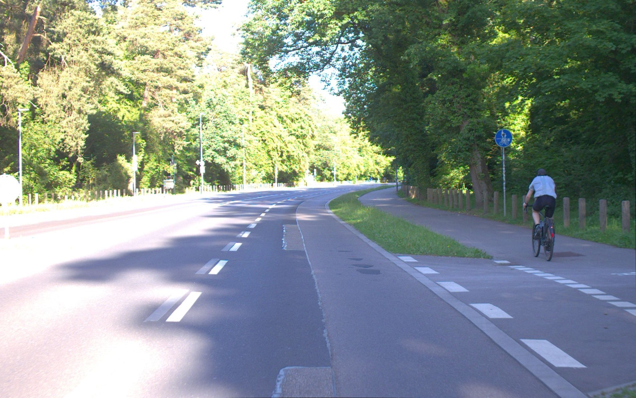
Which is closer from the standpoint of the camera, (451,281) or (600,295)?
(600,295)

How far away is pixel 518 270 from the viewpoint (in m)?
19.0

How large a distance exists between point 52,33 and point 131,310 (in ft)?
205

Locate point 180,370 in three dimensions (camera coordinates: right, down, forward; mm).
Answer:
(-1075, 1388, 9027)

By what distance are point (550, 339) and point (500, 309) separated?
2.25 metres

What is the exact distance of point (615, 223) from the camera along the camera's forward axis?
84.2 feet

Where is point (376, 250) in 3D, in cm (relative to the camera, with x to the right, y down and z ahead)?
(134, 121, 2498)

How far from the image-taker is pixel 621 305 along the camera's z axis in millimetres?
13560

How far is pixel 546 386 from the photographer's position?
844 cm

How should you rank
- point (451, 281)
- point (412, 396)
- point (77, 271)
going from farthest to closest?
point (77, 271) > point (451, 281) > point (412, 396)

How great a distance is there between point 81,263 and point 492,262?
24.6 feet

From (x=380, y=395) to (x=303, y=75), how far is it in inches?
2217

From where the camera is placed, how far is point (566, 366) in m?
9.31

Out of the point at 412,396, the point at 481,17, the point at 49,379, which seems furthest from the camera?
the point at 481,17

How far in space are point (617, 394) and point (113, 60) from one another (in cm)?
5920

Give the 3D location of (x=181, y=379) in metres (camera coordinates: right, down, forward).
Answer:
(-1.03, 1.40, 8.63)

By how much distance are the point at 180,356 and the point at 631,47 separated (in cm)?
2174

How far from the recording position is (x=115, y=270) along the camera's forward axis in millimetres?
18784

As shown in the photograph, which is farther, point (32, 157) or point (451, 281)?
point (32, 157)

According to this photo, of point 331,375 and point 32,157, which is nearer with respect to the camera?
point 331,375

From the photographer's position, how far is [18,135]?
6451cm

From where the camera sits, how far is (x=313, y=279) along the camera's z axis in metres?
17.3

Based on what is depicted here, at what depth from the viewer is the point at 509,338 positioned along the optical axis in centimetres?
1073
